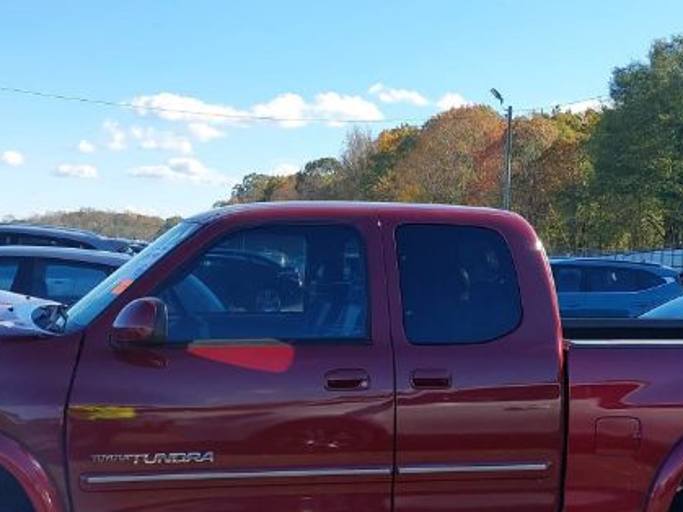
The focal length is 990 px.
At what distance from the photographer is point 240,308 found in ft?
14.4

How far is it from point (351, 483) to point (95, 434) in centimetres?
106

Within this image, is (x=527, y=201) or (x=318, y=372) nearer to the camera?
(x=318, y=372)

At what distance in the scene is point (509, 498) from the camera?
4.18 meters

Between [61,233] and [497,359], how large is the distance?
1013 centimetres

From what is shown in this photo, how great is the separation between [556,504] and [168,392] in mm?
1744

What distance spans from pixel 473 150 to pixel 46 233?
60265 millimetres

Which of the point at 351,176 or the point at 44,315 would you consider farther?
the point at 351,176

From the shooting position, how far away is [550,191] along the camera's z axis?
6774cm

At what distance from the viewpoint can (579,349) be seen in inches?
167

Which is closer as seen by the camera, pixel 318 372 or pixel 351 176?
pixel 318 372

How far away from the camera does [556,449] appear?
13.7 ft

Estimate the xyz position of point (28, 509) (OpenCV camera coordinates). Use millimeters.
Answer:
(-1302, 1055, 4078)

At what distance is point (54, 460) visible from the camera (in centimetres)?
393

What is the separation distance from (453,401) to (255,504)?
93 centimetres

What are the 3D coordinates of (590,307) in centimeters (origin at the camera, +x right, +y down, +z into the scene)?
(427, 88, 1675)

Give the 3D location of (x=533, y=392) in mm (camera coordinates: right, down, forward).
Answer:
(824, 583, 4168)

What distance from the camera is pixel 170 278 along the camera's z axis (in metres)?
4.23

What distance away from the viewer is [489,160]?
7255 centimetres

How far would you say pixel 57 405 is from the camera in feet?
12.9

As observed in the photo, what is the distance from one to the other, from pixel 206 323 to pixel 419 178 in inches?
2532
